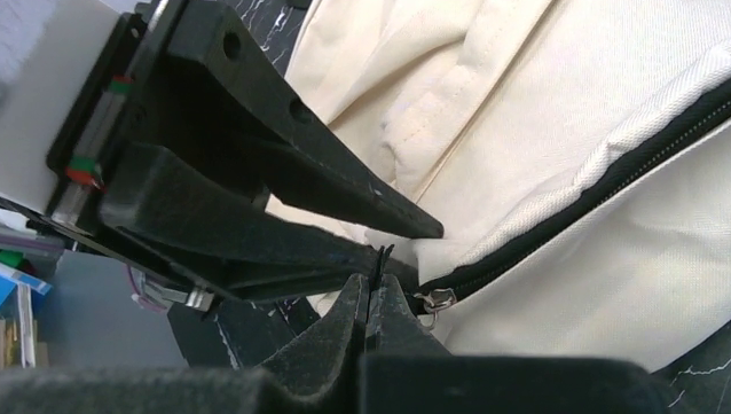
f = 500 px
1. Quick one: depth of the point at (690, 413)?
about 22.6 cm
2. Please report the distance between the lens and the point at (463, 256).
about 17.0 cm
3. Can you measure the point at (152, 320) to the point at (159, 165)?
about 48.5 cm
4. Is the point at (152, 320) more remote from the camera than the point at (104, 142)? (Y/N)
Y
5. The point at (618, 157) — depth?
about 14.4 cm
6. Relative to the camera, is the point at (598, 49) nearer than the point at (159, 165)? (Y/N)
N
